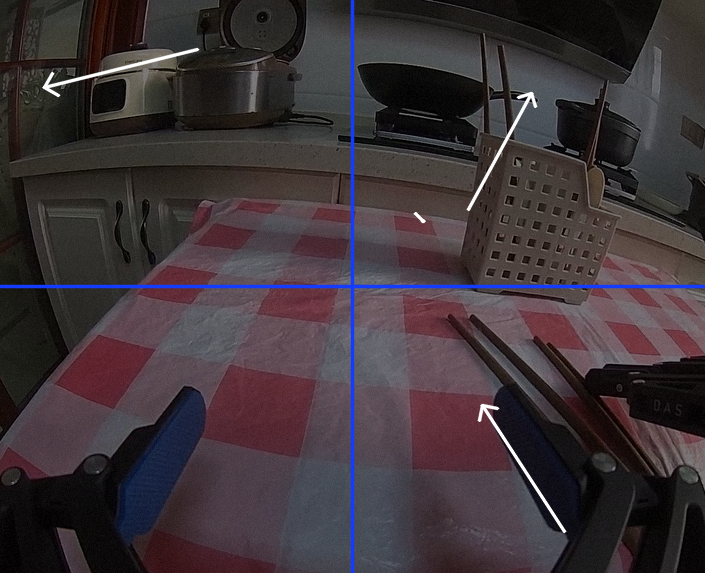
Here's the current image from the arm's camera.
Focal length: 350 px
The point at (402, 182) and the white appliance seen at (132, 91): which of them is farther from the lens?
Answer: The white appliance seen at (132, 91) is further away.
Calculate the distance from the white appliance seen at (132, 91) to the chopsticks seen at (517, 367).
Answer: Around 92.1 centimetres.
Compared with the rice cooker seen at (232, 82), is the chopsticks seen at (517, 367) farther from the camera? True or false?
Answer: false
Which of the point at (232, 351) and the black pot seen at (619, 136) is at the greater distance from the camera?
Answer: The black pot seen at (619, 136).
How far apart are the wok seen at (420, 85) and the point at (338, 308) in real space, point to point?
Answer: Around 54.1 centimetres.
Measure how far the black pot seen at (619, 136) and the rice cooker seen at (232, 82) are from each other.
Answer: About 86.4 centimetres apart.
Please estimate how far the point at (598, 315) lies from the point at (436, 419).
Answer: 25.5 centimetres or so.
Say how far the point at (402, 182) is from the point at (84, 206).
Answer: 62.4 centimetres or so.
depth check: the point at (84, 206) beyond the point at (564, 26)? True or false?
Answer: false
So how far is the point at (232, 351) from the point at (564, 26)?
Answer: Estimated: 113.5 centimetres.
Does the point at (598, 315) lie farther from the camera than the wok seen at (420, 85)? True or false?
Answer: false
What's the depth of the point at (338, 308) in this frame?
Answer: About 27.8 centimetres.
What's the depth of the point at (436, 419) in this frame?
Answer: About 18.8 centimetres.
